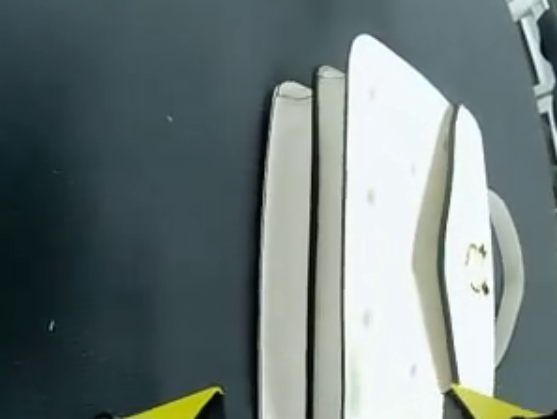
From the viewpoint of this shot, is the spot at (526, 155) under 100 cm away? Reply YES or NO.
YES.
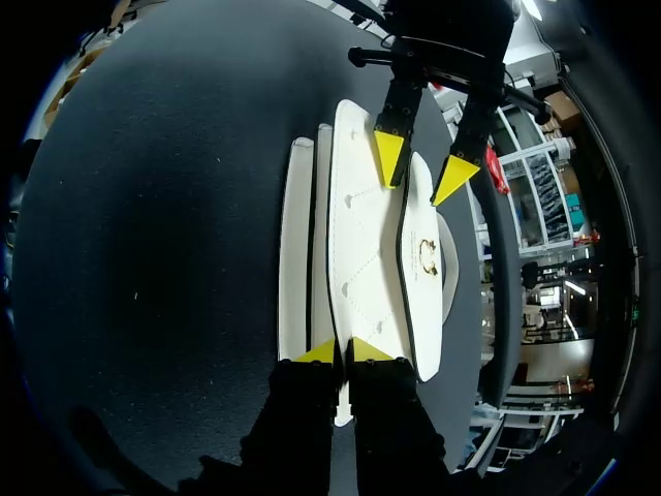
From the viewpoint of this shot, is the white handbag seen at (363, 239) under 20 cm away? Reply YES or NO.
YES.
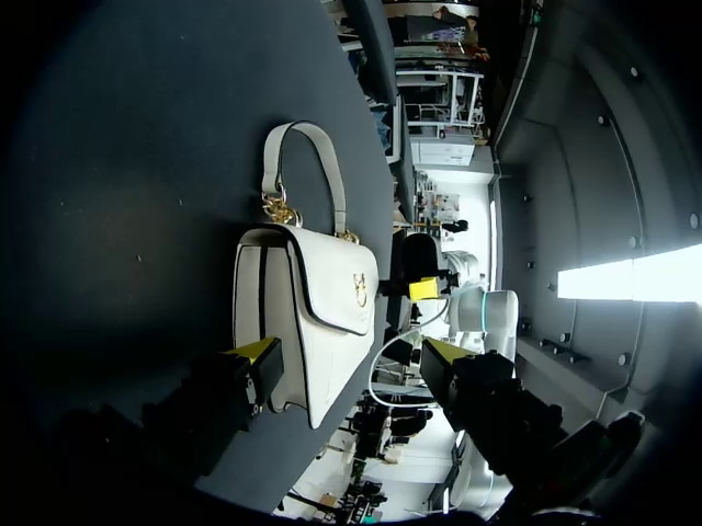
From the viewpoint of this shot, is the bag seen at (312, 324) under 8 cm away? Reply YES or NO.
NO.
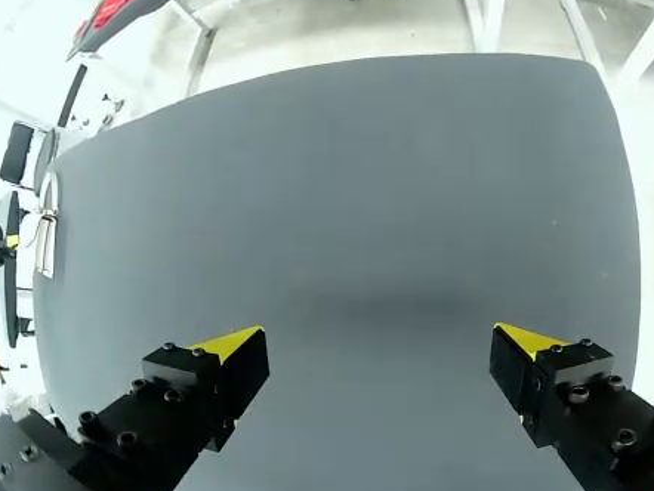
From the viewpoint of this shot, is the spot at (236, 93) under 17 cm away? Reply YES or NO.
NO.
